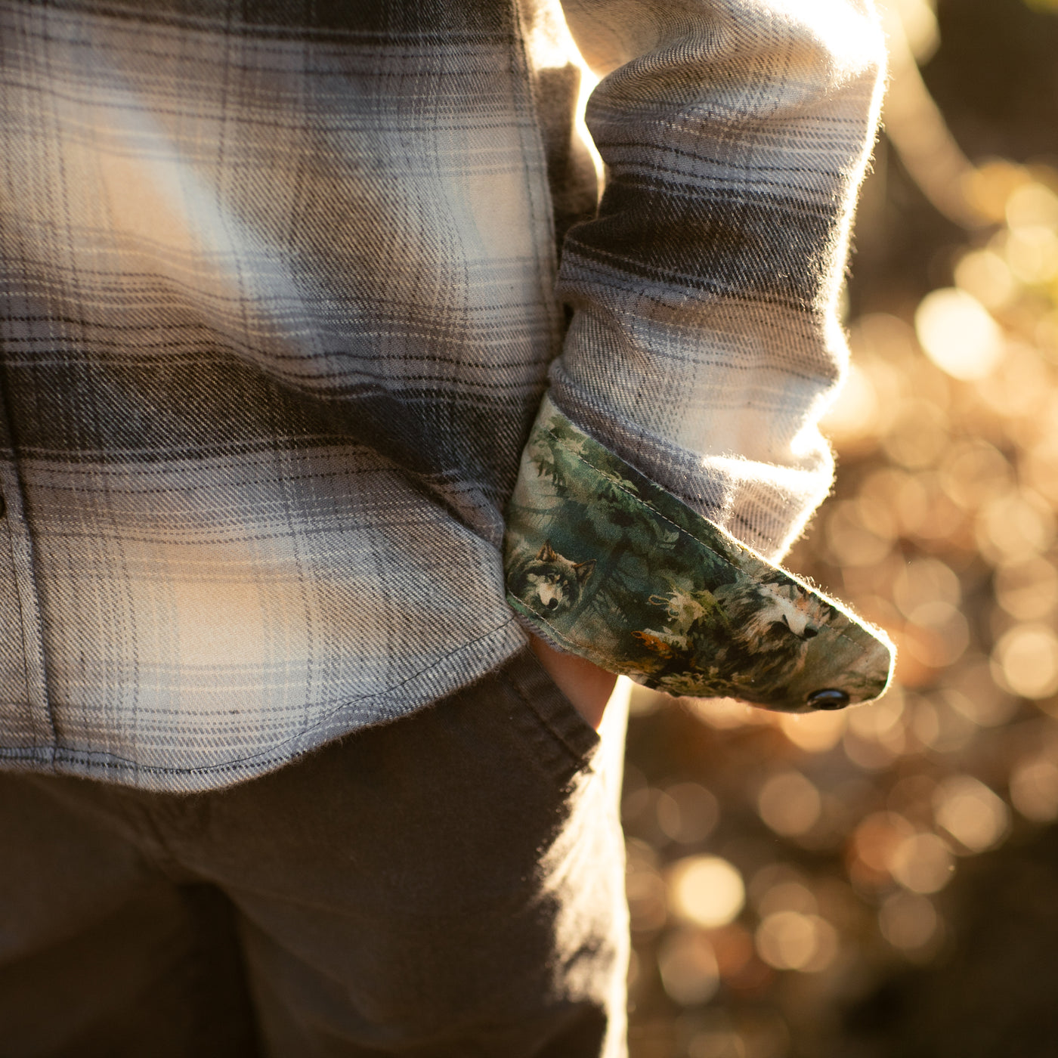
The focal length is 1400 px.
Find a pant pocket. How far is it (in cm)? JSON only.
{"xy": [548, 717], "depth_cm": 37.0}
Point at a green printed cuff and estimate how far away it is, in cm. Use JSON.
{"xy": [669, 589], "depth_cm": 35.9}
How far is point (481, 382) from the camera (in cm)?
37.4
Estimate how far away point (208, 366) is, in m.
0.358
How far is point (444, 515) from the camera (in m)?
0.369
